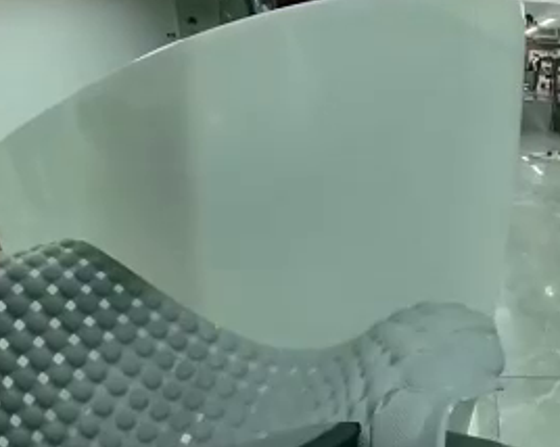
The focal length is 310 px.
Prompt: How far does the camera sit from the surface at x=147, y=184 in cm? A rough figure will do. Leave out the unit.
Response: 47

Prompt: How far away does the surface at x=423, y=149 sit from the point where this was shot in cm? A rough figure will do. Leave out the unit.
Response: 28

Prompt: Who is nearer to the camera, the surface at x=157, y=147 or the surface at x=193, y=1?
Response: surface at x=157, y=147

